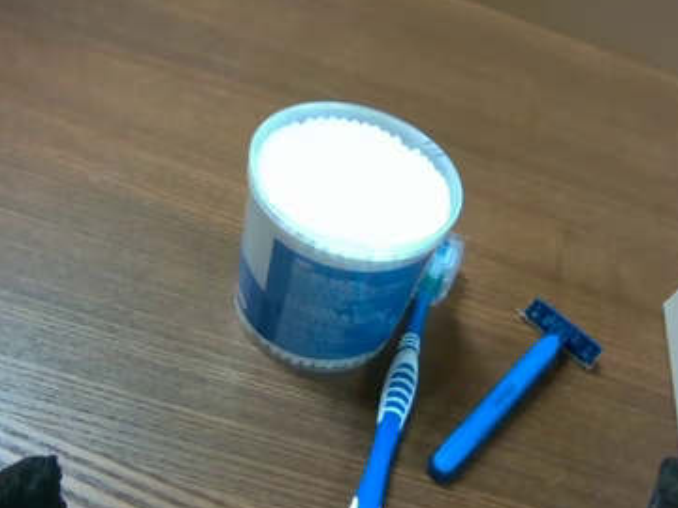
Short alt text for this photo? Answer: A round tub, a blue toothbrush and a blue razor sit on a brown wood-look surface.
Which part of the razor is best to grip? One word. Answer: Handle
Tell me how far the end effector's fingertips are from the blue toothbrush near column 388, row 441. Report lengths in inches. Leave out the unit. Answer: 6
Is the blue razor near column 500, row 403 leftward or rightward of the gripper? Answer: right
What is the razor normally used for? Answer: It is normally used for shaving hair.
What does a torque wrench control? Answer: How tightly a bolt is turned
